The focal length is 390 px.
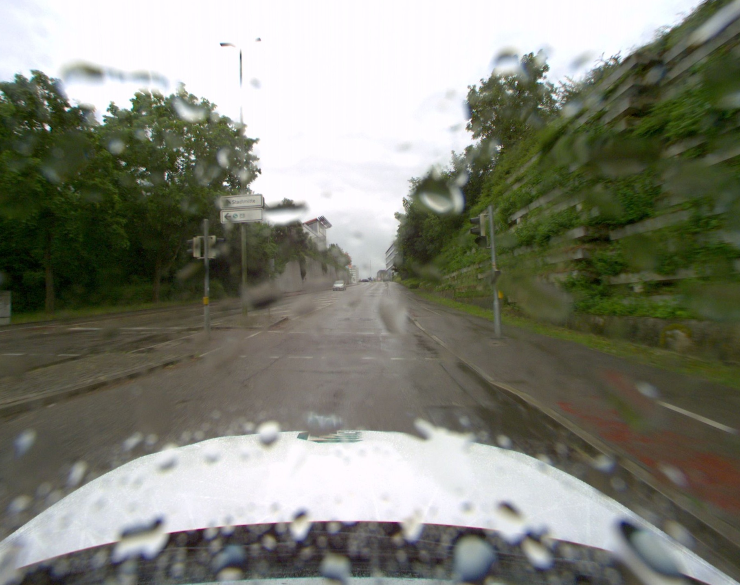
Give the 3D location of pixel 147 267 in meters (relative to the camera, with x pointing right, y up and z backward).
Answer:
(-17.65, 1.94, -29.04)

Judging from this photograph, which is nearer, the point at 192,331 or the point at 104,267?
the point at 192,331

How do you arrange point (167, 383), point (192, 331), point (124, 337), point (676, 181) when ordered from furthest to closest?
point (192, 331) > point (124, 337) > point (676, 181) > point (167, 383)

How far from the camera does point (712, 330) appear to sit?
713 centimetres

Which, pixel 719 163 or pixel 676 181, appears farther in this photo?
pixel 676 181

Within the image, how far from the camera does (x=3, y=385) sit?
15.7 ft

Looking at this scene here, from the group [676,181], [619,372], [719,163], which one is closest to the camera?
[619,372]

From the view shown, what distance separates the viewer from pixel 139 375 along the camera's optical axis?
6.02 meters

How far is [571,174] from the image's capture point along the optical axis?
13.2m

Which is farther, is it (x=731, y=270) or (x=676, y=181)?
(x=676, y=181)

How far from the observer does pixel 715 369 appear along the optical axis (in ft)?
20.8

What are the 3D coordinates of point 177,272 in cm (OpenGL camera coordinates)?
(-1548, 156, -2969)

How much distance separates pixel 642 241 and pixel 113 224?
2056cm

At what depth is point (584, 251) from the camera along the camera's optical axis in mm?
11348

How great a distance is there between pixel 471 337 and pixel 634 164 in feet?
20.9

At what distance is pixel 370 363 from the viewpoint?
7420 millimetres

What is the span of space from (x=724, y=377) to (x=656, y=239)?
440cm

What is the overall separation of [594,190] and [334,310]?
13.1 metres

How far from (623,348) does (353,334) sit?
6.28 metres

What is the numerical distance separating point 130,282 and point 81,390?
26.7 metres

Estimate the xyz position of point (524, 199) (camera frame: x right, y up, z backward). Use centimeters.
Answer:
(598, 366, -1649)

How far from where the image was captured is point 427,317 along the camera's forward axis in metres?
15.5

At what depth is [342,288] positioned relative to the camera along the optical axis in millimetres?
58614
